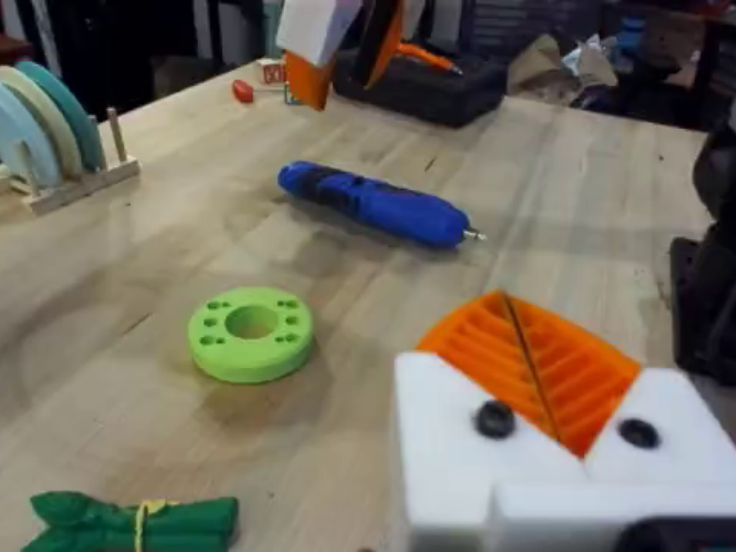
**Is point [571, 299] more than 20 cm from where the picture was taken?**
Yes

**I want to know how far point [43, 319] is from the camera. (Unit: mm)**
419

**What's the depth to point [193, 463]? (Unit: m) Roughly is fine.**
0.32

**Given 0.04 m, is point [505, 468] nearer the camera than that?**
No

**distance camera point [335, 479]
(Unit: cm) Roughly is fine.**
32

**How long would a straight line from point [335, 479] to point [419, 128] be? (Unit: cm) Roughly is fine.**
59

